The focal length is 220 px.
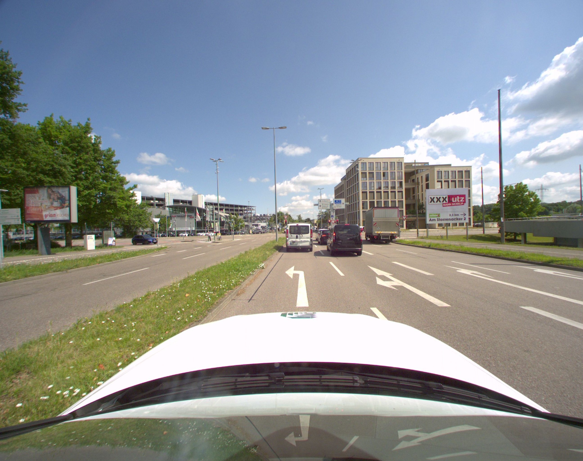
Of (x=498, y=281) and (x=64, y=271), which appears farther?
(x=64, y=271)

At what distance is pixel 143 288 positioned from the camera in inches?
238

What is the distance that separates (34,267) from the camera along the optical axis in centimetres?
1061

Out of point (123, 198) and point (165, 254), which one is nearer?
point (165, 254)

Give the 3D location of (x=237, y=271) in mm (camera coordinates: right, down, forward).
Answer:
(-1878, 1345, 7068)

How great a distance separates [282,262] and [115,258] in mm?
10912

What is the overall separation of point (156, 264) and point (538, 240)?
155ft

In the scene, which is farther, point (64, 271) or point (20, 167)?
point (20, 167)

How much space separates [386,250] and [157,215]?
6968 cm

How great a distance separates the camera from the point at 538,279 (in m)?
6.47

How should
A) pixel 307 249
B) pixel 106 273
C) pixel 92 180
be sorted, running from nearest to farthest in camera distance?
pixel 106 273
pixel 307 249
pixel 92 180

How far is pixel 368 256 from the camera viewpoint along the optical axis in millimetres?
12551

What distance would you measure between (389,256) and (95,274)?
14082mm

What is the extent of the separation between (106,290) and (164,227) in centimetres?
6907

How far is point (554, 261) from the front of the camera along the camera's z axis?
874cm

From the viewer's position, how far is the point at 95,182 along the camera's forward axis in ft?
81.1

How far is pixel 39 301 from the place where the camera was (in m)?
5.35

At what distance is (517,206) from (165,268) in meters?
42.7

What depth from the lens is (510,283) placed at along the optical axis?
19.8 feet

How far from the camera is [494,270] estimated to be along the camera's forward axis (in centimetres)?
777

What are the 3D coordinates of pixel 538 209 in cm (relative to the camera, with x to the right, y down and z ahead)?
(3311, -260, 2979)

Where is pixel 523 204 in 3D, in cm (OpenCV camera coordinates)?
(3260, -345, 3123)

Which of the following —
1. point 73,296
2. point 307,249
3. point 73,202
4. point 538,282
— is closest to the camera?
point 73,296
